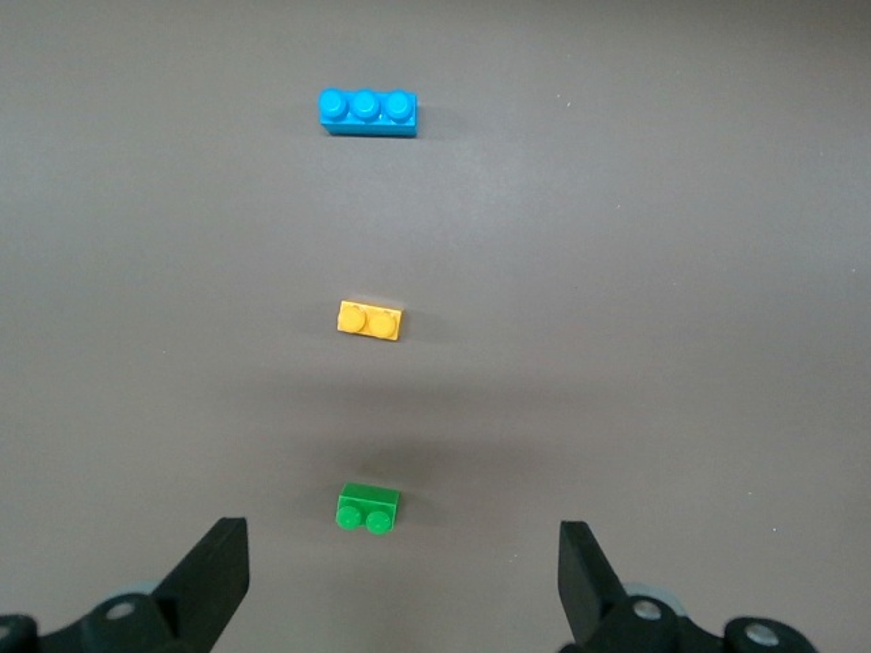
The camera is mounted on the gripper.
Question: how far ahead along the gripper direction is the yellow block
Answer: approx. 37.4 cm

Question: Given the gripper's current pointing direction, how far ahead of the fingertips is the green brick seen at [370, 506]?
Answer: approx. 38.9 cm

Question: By how much should the gripper move forward to bring its tips level with the blue three-stud brick seen at [364, 112]?
Answer: approx. 37.0 cm

Question: My camera shows the blue three-stud brick seen at [364, 112]; should I move up or down in this frame to point straight at it?
Answer: up

